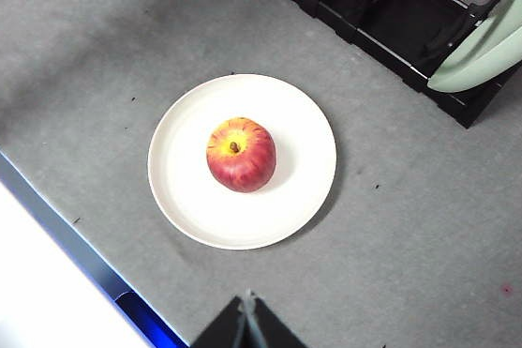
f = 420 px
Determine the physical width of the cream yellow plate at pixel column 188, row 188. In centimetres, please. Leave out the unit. 20.2
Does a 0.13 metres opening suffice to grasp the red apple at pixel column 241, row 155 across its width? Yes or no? Yes.
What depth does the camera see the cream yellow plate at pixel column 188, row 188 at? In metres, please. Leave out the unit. 0.462
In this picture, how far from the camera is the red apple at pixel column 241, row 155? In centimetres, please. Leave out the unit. 40.6
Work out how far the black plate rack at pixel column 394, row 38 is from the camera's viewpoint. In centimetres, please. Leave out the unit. 49.1
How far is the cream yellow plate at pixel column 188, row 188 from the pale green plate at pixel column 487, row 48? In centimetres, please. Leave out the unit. 30.2
